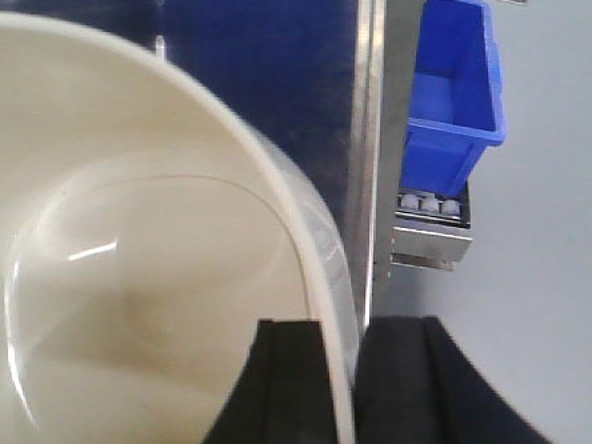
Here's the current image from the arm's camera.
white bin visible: Yes.
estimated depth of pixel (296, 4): 510mm.
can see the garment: No.
